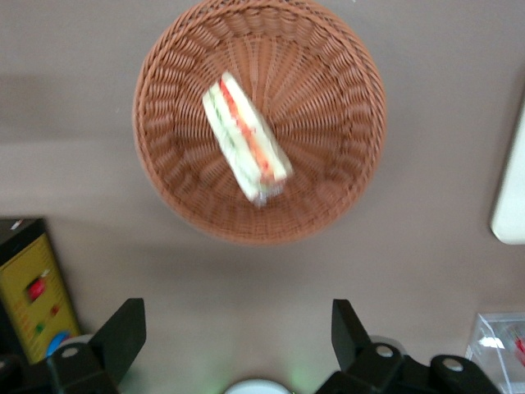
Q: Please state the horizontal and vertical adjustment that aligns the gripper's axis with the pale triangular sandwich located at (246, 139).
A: The in-plane displacement from the gripper axis to the pale triangular sandwich located at (246, 139) amounts to 0.6 centimetres left and 8.8 centimetres up.
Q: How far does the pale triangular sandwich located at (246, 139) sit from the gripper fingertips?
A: About 20.9 centimetres from the pale triangular sandwich located at (246, 139).
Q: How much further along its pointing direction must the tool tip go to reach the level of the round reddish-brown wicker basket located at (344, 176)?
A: About 25.7 centimetres along the axis.
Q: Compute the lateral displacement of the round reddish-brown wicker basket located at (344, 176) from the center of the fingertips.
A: Something like 11.7 centimetres right.
